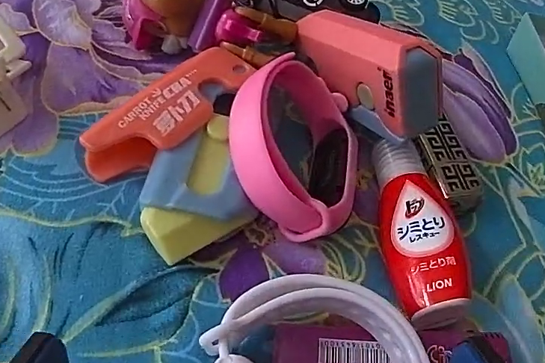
(1) If you packed items into a bag while scanning the picture left to right, would the doll go in after the red bottle located at (425,242)?
A. no
B. yes
Solution: A.
(2) Someone faces the lens and wants the red bottle located at (425,242). Starting from the doll, which way should they reach, their left or right?
A. right
B. left
Solution: B.
(3) If the picture were flipped upside down, would the red bottle located at (425,242) be above the doll?
A. yes
B. no
Solution: A.
